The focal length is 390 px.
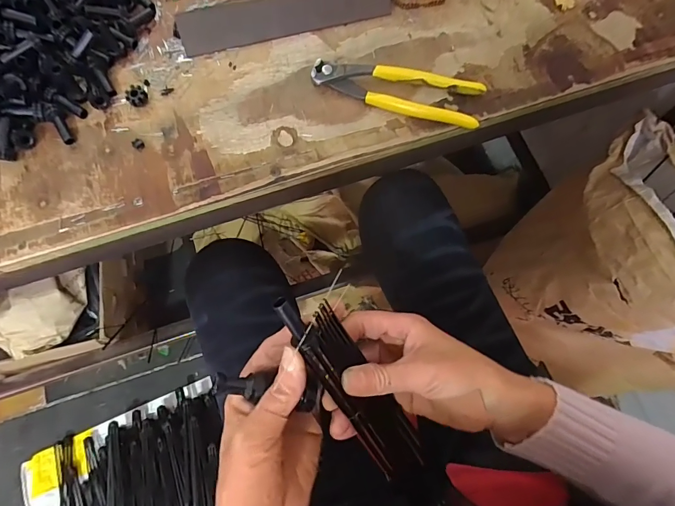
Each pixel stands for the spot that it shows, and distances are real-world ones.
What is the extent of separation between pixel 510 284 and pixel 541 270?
9.2 centimetres

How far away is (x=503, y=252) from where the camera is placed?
0.797 meters

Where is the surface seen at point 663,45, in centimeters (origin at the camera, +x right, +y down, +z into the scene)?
(32.7, -20.9, 39.1)

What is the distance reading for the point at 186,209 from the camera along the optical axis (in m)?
0.356

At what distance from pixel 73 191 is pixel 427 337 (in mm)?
339

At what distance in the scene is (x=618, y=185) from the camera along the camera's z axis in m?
0.532

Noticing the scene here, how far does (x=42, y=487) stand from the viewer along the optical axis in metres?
0.918

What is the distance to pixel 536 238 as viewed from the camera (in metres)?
0.714

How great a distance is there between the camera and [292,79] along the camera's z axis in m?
0.394

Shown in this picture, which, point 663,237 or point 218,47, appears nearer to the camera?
point 218,47

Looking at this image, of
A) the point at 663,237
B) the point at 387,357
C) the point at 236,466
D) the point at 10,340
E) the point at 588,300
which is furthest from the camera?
the point at 10,340

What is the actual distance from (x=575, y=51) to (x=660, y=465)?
374 mm

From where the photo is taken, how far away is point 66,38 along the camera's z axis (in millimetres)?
372

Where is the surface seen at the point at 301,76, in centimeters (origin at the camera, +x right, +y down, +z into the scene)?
(-3.7, -18.0, 39.6)

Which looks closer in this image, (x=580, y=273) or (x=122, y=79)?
(x=122, y=79)

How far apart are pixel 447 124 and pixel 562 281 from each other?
1.211 ft

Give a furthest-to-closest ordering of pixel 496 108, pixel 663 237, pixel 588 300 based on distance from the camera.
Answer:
pixel 588 300 → pixel 663 237 → pixel 496 108

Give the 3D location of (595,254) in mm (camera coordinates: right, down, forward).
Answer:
(361, 2, 546)

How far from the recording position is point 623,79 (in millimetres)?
387

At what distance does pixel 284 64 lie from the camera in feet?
1.310

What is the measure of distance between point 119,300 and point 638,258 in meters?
0.966

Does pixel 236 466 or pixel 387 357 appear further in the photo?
pixel 387 357

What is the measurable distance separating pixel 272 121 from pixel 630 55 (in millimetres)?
362
